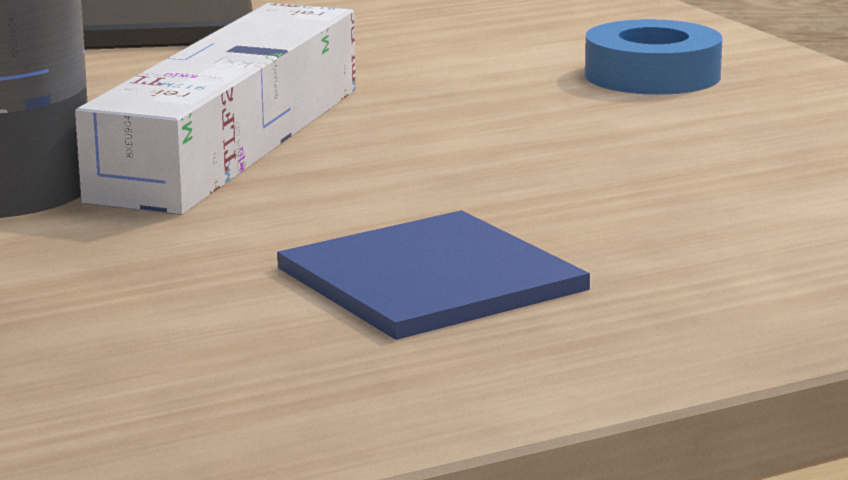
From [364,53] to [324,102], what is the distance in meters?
0.102

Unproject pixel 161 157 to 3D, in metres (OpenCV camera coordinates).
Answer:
(-0.096, -0.030, 0.736)

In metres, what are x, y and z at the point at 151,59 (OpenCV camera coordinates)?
(-0.129, -0.086, 0.951)

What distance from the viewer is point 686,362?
612 millimetres

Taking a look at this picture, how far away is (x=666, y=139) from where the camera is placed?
82.6cm

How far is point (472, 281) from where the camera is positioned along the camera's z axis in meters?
0.660

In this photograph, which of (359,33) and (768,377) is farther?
(359,33)

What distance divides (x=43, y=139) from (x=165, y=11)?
0.263 meters

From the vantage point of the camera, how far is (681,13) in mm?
1029

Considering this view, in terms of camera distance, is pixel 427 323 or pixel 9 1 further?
pixel 9 1

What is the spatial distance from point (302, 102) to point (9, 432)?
11.81 inches

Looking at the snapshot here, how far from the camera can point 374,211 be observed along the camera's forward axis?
745 millimetres

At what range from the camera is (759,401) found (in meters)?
0.591

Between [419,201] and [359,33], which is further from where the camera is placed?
[359,33]

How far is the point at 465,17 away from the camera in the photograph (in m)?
1.025

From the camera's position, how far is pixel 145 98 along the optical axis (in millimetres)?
753

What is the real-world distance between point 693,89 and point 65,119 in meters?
0.293

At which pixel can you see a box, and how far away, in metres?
[214,108], 0.757 metres
